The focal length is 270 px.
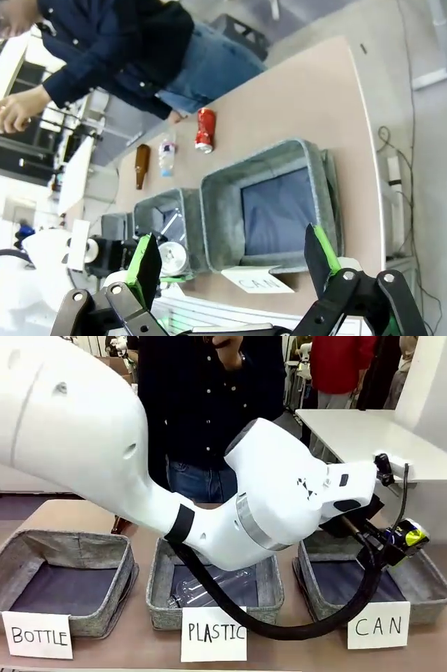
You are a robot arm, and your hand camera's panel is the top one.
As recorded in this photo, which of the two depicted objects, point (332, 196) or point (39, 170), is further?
point (39, 170)

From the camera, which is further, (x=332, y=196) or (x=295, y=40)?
(x=295, y=40)

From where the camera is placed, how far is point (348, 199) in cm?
46.6

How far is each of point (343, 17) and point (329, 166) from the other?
65.13 inches

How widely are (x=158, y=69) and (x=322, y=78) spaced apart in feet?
1.690

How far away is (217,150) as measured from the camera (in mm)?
788

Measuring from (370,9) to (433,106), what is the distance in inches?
32.79

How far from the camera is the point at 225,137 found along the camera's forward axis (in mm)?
771

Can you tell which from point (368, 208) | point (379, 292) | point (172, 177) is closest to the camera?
point (379, 292)

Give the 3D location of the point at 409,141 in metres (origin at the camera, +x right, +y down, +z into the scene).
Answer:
(0.935, -0.137, 1.151)

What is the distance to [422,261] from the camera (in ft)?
3.168

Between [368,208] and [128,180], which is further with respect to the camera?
[128,180]

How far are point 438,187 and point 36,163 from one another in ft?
20.728

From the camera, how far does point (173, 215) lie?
865 mm

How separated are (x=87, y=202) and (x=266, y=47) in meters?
2.339

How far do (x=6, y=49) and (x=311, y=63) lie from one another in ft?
21.615

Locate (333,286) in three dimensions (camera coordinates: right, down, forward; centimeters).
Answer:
(4.2, 4.5, 9.1)

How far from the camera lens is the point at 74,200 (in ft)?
6.908

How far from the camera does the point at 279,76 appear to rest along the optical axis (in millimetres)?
669

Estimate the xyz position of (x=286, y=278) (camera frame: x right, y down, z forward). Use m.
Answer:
(0.128, 0.221, 0.512)

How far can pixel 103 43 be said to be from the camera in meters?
0.626

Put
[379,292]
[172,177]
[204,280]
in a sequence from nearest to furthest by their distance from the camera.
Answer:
[379,292] < [204,280] < [172,177]

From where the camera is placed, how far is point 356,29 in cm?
150.1
